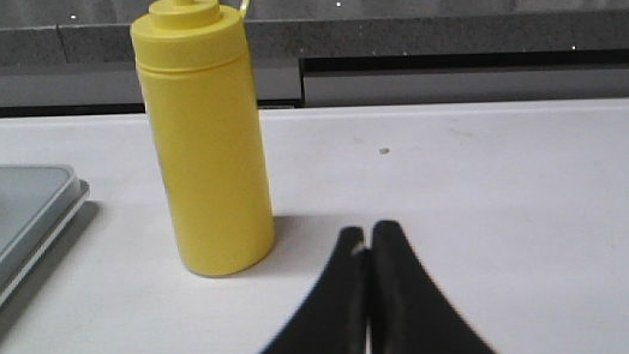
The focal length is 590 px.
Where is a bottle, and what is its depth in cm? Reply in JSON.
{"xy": [190, 43], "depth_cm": 31.0}
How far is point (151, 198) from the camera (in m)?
0.466
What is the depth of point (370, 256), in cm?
9.8
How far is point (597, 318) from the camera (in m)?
0.338
